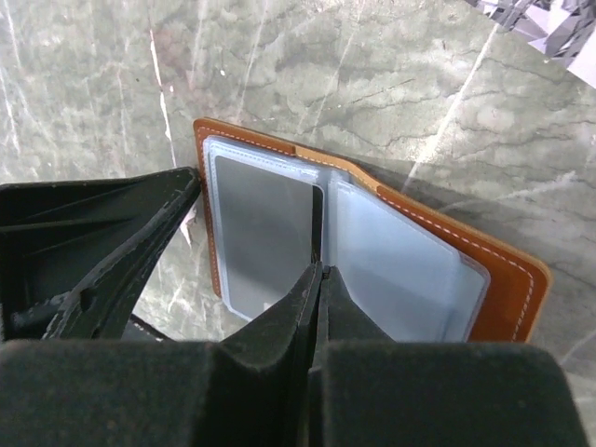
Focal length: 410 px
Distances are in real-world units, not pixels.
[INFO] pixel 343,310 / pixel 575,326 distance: 0.083 m
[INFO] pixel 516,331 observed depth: 0.124 m
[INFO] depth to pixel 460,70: 0.112 m
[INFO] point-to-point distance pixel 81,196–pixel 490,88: 0.170 m
